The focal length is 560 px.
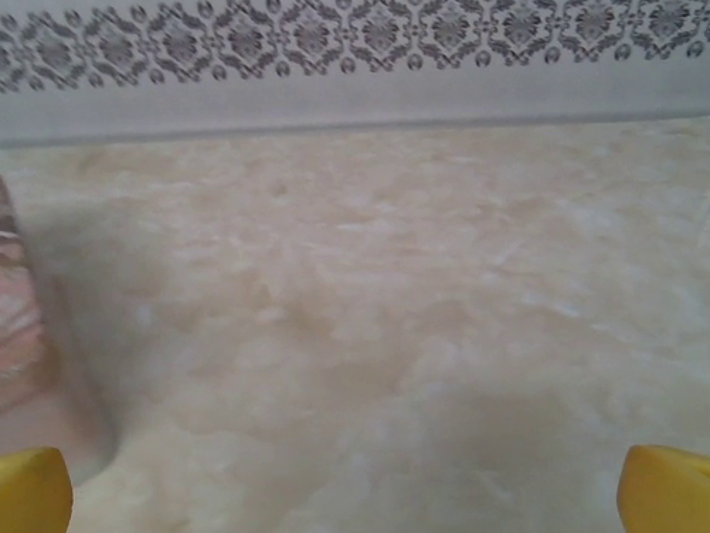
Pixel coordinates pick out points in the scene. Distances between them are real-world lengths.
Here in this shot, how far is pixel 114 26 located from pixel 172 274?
0.851ft

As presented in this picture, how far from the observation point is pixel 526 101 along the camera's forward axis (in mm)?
517

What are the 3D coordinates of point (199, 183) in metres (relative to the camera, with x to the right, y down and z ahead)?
(-0.127, -0.068, 0.451)

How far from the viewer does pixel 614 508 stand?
0.246 metres

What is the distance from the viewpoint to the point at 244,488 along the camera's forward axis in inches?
10.29

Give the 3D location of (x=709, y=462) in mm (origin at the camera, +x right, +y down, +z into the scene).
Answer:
(53, 30, 84)

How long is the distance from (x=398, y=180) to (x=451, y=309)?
140 mm

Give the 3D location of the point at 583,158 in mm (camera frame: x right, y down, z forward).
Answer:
(181, -86, 445)

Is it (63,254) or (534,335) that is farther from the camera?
(63,254)

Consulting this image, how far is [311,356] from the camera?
1.038ft

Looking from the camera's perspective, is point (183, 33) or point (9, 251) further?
point (183, 33)

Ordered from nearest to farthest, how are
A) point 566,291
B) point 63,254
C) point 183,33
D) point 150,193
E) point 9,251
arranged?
point 9,251, point 566,291, point 63,254, point 150,193, point 183,33

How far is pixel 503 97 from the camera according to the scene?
51.5 cm

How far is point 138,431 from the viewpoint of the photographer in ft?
0.939

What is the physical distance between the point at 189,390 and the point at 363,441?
0.331 feet

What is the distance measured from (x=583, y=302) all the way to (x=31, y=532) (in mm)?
314

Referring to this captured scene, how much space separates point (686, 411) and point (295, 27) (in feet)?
1.339

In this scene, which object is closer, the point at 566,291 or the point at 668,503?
the point at 668,503

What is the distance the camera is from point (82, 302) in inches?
14.14

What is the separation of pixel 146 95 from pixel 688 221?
1.534 feet

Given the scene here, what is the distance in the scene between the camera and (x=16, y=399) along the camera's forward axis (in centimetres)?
21.7

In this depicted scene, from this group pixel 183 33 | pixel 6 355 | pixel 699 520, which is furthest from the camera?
pixel 183 33

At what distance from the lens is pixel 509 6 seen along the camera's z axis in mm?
465
